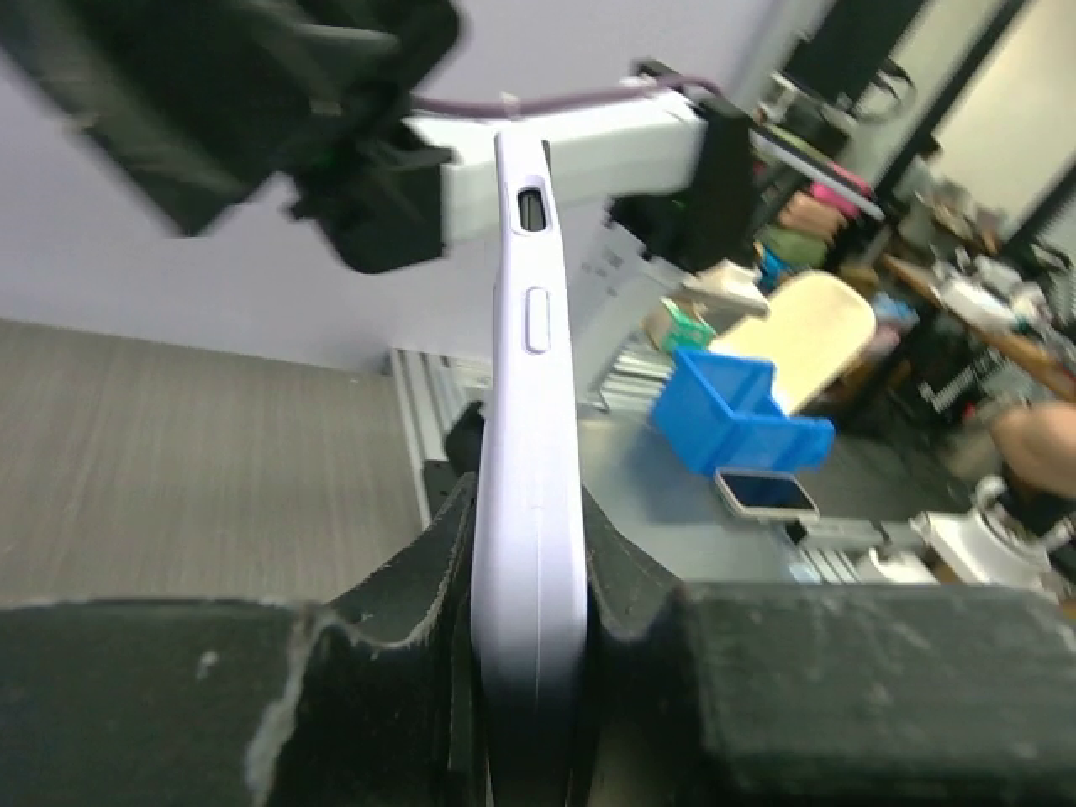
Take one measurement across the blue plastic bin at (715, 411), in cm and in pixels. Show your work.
Actual size ≈ 25.4 cm
Edge pixels: (654, 403), (833, 435)
Size in pixels = √((833 - 654)² + (435 - 403)²) = 182 px
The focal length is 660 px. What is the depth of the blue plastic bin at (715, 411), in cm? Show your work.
Depth = focal length × actual size / size in pixels = 660 × 25.4 / 182 = 92.1 cm
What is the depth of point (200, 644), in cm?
3.3
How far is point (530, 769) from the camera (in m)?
0.079
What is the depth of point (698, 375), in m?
0.882
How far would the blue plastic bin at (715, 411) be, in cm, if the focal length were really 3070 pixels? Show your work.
Depth = focal length × actual size / size in pixels = 3070 × 25.4 / 182 = 428.5 cm
